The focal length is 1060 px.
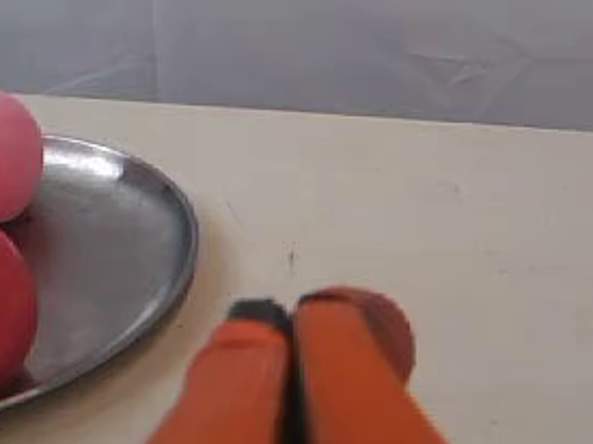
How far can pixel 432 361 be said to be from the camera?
47.8 centimetres

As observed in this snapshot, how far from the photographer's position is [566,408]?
45.2 cm

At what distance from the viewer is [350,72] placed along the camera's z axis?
32.59 inches

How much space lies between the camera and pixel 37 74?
89.4 centimetres

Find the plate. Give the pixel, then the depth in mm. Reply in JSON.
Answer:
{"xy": [130, 246], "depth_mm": 551}

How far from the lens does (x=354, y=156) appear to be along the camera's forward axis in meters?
0.651

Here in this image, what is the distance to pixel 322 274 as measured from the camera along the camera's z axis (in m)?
0.537

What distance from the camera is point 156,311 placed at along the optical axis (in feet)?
1.598

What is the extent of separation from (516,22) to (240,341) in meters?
0.711

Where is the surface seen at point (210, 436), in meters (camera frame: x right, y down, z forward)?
(-0.007, 0.017, 0.088)

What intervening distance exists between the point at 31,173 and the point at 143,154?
110mm

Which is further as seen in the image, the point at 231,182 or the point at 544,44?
the point at 544,44

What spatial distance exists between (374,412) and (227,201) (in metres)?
0.513

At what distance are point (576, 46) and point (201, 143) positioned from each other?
11.78 inches

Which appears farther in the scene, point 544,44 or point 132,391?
point 544,44

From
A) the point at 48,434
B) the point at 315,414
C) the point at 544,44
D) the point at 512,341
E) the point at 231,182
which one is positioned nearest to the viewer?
the point at 315,414

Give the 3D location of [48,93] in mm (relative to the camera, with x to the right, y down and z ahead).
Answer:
(-212, -109, 902)

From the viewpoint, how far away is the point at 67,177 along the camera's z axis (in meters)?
0.620
